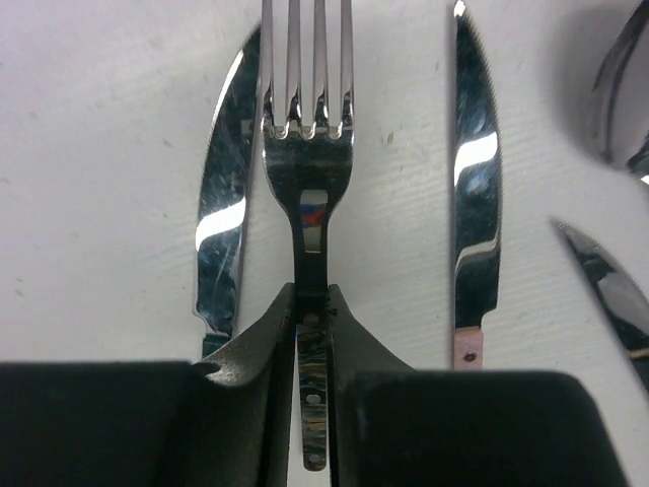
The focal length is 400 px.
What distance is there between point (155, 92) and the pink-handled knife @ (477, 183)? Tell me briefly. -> It's about 11.4 centimeters.
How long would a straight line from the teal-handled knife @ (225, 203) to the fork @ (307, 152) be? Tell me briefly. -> I get 3.8 centimeters.
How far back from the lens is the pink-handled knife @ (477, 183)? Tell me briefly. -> Somewhere near 14.1 centimeters.
